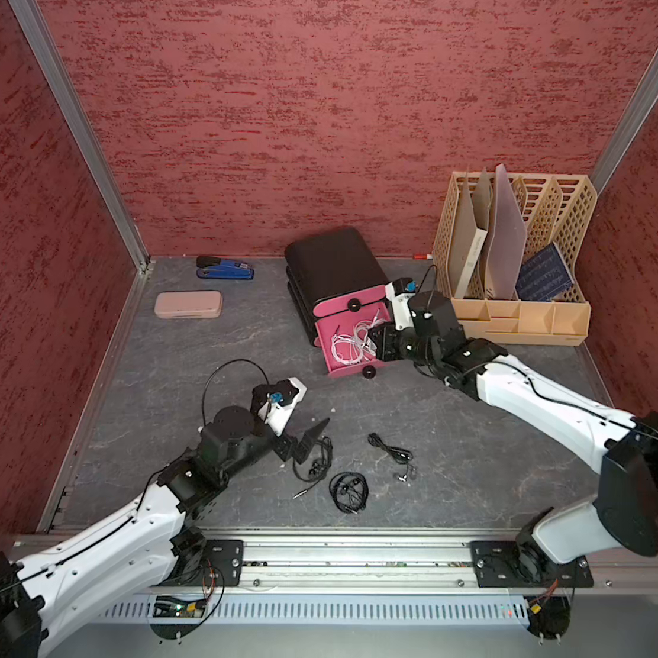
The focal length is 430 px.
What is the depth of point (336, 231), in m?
1.153
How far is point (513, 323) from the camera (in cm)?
103.4
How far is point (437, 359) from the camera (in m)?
0.646
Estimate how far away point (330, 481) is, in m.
0.844
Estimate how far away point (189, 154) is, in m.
1.009
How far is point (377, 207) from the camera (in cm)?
113.5
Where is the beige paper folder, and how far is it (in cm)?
(468, 241), 90.0 cm
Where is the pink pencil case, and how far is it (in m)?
(168, 305), 1.105 m
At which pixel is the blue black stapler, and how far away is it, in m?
(207, 267), 1.181 m
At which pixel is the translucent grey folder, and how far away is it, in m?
(506, 248), 1.050 m
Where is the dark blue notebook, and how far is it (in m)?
(544, 275), 1.037 m
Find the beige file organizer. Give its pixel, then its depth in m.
(506, 247), 1.052 m
